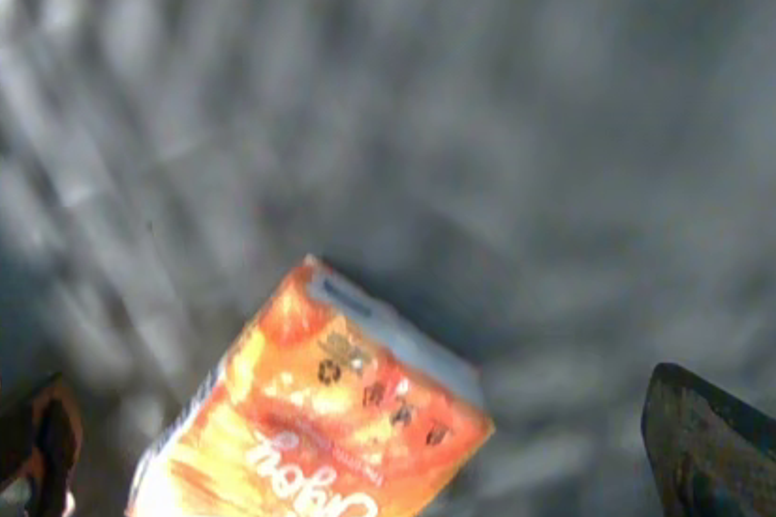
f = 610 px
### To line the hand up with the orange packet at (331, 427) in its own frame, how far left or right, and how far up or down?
Left 0.6 centimetres, down 2.6 centimetres

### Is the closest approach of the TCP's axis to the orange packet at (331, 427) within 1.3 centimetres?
No

